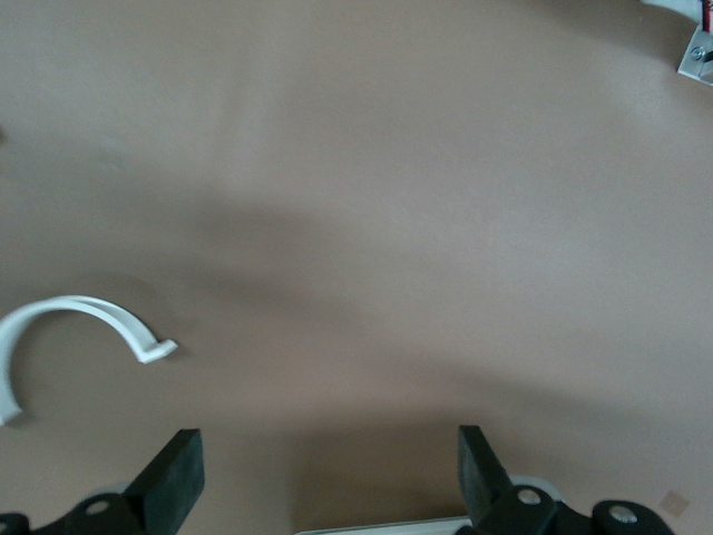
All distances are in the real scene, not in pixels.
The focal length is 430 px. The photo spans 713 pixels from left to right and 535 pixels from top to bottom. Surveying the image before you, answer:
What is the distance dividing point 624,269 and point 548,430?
18.6 centimetres

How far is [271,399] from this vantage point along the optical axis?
0.442m

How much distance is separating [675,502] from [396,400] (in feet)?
1.096

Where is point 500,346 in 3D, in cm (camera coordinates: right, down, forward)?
(14.4, 7.5, 44.2)

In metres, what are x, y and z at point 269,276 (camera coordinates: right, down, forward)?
(-0.089, 0.004, 0.423)

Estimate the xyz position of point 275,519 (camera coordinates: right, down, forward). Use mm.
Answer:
(-91, 267, 462)

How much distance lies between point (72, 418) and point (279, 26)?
1.428 feet

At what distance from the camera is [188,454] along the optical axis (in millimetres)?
138

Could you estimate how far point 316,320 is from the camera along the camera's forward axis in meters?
0.431

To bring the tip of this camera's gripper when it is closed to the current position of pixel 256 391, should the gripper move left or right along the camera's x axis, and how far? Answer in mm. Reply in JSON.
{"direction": "left", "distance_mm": 95}

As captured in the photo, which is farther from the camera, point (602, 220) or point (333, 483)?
point (333, 483)

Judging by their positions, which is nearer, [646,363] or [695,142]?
[695,142]

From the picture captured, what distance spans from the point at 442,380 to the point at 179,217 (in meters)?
0.307

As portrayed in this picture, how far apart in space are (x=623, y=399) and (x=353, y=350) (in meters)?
0.292

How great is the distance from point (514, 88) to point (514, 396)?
307mm

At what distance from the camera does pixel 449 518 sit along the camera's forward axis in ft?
1.526

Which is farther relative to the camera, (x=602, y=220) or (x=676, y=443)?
(x=676, y=443)

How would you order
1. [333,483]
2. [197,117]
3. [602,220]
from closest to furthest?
[197,117]
[602,220]
[333,483]

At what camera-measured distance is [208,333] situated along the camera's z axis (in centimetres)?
42.9

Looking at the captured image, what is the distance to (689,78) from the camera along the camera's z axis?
409mm

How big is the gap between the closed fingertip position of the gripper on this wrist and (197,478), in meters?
0.049

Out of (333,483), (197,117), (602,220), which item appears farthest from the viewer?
(333,483)

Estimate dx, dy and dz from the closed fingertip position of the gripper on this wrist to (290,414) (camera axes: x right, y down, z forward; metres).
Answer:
(-0.062, 0.084, 0.280)

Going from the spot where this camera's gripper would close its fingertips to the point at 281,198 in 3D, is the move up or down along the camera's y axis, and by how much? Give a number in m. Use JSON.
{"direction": "up", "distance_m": 0.132}

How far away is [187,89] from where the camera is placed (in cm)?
39.4

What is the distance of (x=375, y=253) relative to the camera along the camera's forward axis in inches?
16.67

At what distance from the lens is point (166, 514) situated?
0.123 m
